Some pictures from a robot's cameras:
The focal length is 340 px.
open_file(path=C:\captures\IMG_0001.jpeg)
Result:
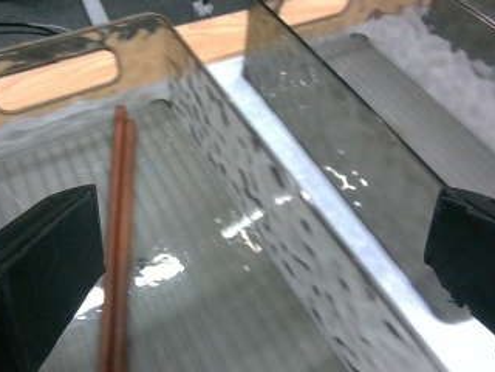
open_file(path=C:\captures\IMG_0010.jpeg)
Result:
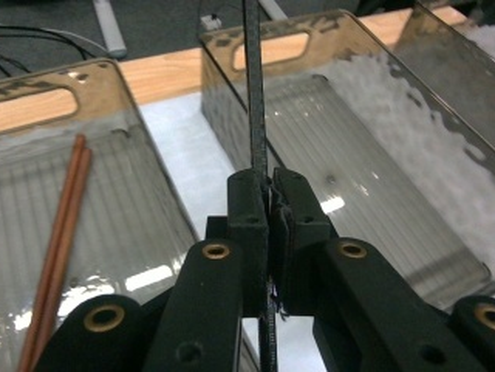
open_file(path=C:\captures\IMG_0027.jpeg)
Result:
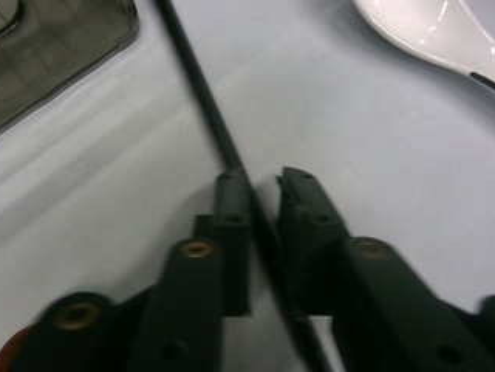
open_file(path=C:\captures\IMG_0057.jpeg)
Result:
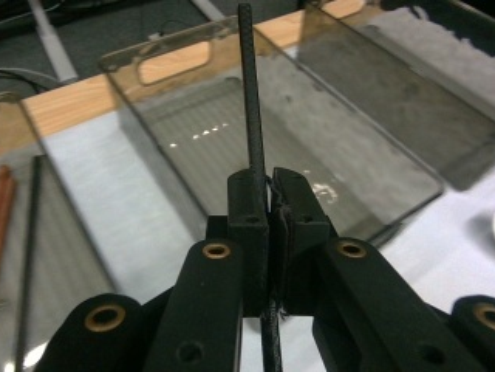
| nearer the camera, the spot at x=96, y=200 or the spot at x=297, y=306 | The spot at x=297, y=306. |
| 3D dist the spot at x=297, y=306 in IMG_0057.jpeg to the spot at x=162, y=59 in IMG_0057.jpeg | 13 inches. |
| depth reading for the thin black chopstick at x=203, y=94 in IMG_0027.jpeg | 5 inches. |
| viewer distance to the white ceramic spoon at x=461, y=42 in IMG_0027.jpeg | 5 inches. |
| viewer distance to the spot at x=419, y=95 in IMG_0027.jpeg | 5 inches. |
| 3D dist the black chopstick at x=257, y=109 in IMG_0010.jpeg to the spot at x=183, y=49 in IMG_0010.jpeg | 55 inches. |
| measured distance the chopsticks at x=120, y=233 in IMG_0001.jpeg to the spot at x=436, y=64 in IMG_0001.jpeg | 12 inches. |
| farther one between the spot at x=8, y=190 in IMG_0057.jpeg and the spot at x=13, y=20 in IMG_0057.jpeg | The spot at x=13, y=20 in IMG_0057.jpeg. |
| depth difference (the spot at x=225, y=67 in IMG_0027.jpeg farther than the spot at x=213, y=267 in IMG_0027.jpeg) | 3 inches. |
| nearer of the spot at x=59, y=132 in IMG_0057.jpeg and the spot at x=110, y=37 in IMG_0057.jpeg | The spot at x=59, y=132 in IMG_0057.jpeg. |
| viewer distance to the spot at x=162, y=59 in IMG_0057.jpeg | 14 inches. |
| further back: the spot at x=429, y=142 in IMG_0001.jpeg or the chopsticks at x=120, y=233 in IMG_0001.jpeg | The spot at x=429, y=142 in IMG_0001.jpeg. |
